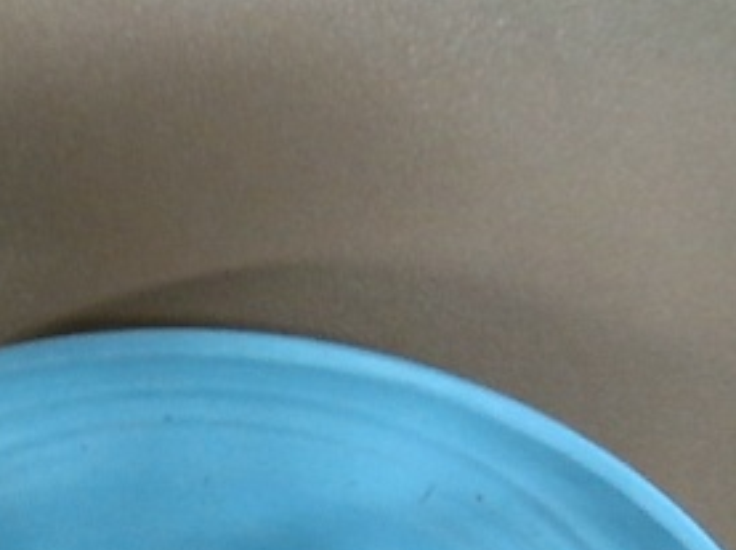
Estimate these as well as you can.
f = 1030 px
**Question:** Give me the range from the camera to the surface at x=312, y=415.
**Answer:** ~14.4 centimeters

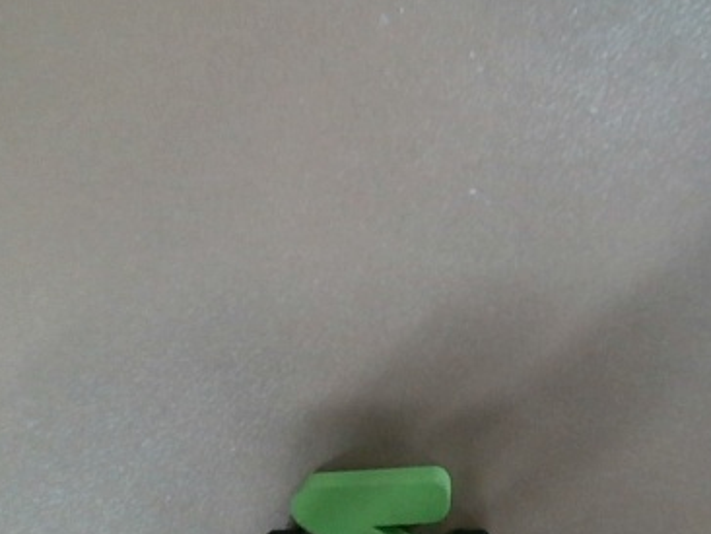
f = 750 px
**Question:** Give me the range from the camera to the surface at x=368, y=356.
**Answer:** ~15.6 centimeters

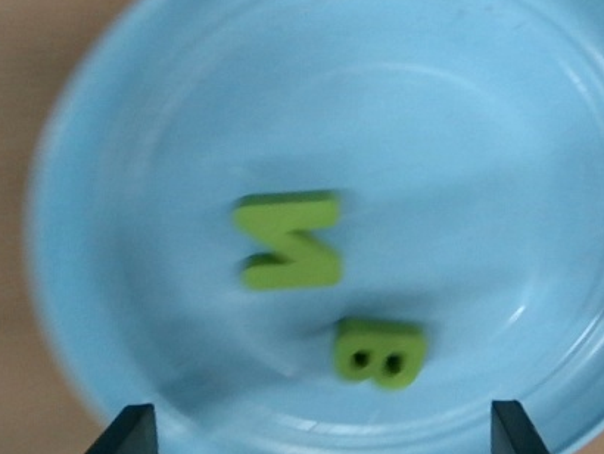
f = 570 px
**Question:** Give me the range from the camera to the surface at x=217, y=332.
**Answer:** ~19.4 centimeters

